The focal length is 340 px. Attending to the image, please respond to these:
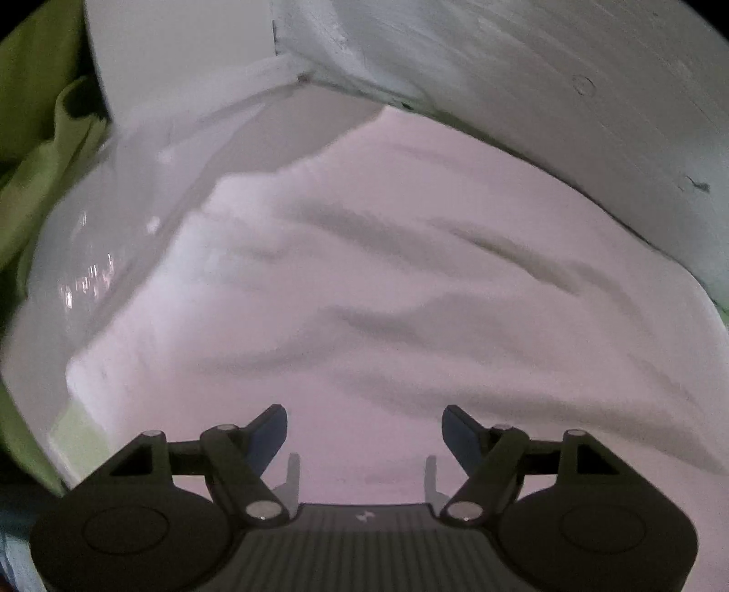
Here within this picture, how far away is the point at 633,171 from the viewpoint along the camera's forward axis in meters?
0.325

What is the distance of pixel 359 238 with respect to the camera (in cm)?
28.9

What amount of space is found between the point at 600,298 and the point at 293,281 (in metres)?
0.305

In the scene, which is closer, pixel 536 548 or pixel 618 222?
pixel 536 548

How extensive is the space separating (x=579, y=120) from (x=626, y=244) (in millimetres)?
188

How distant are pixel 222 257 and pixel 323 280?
0.089 m

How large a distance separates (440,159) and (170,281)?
0.345 metres

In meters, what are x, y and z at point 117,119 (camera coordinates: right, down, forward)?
(-0.365, -0.300, 0.323)

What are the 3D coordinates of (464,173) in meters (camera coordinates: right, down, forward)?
(0.121, -0.188, 0.381)

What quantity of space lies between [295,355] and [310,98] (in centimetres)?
47.5

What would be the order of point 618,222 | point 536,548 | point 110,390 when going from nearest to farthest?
point 536,548 < point 110,390 < point 618,222

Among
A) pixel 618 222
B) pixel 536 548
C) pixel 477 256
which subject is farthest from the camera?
pixel 618 222

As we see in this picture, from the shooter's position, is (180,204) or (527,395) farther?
(180,204)

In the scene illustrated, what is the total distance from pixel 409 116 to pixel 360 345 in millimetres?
418

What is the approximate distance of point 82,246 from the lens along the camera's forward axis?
0.254m

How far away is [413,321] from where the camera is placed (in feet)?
0.820

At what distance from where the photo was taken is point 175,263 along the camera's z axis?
0.835 ft

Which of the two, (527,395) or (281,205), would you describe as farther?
(281,205)

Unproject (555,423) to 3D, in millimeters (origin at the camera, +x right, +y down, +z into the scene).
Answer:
(140, 74, 218)

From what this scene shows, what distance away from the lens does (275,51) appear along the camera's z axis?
1.628 ft

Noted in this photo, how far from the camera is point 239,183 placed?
31.9 cm

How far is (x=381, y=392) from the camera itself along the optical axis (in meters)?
0.218

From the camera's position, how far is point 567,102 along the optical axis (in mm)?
312
